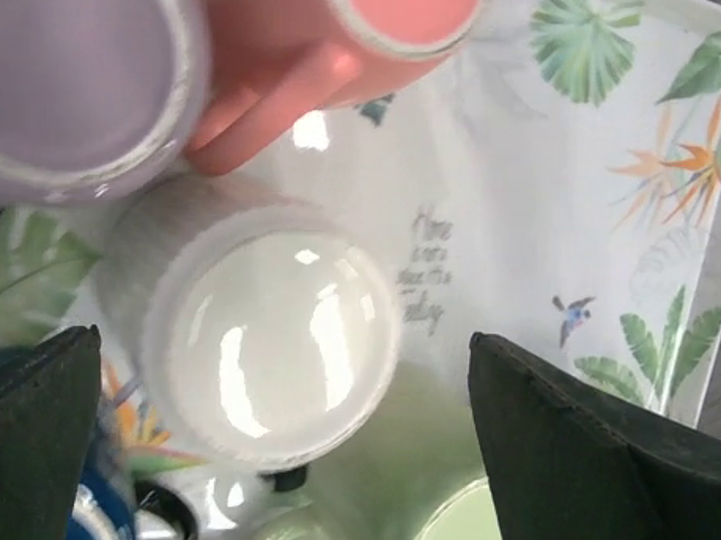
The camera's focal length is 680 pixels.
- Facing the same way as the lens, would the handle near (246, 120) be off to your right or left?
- Left
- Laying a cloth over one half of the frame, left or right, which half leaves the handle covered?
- Left
